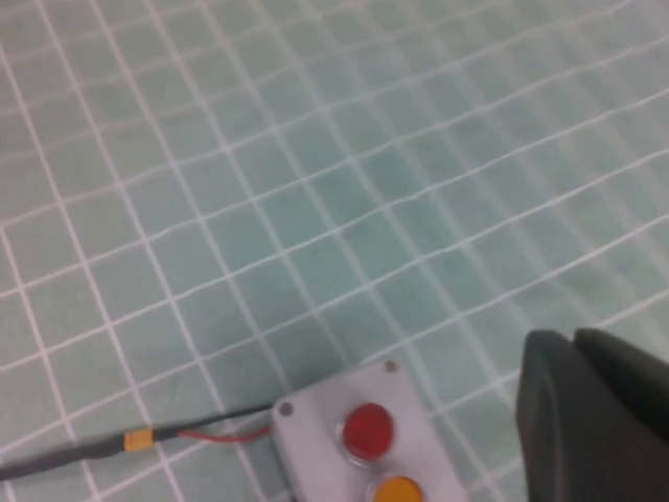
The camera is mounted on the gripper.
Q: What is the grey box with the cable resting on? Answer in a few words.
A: A pale surface with grid lines
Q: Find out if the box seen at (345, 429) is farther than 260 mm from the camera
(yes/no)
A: yes
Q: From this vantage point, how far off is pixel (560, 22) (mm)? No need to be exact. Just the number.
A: 594
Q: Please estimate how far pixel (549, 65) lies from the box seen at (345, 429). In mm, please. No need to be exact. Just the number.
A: 400
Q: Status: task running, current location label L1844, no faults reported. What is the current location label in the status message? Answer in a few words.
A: L1844
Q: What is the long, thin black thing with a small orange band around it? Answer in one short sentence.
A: It is a cable leading to the grey box.
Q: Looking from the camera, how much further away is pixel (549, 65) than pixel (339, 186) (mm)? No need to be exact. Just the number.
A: 89
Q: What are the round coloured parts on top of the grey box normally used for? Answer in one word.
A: Pressing
